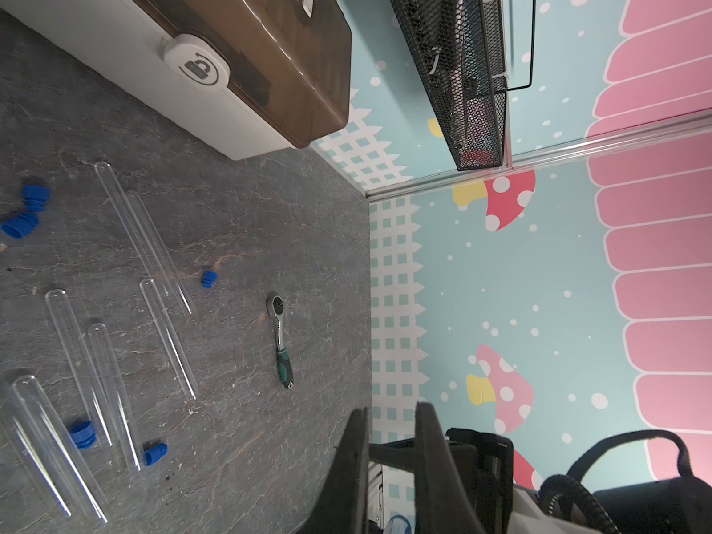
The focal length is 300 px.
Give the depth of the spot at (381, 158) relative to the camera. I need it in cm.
82.1 cm.
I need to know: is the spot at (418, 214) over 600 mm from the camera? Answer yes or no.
Yes.
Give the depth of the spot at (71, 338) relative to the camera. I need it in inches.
12.3 in.
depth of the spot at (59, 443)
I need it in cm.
30.1 cm.
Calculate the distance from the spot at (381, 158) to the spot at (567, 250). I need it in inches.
21.2 in.
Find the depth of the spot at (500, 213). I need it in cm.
80.5 cm.
